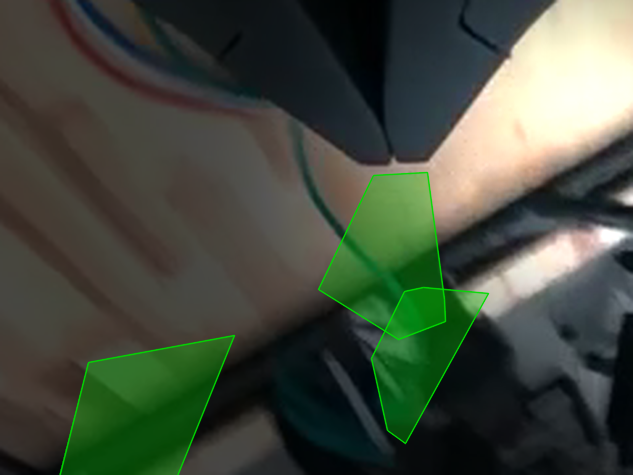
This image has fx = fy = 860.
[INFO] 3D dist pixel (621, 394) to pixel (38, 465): 186.2 centimetres
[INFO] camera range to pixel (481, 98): 66.5 centimetres
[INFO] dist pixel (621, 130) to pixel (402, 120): 74.3 centimetres
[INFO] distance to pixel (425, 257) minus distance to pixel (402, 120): 69.3 centimetres
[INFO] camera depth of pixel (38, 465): 77.2 centimetres
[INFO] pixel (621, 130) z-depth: 77.2 centimetres
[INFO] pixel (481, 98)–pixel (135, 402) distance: 39.2 centimetres
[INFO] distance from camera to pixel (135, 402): 76.7 centimetres
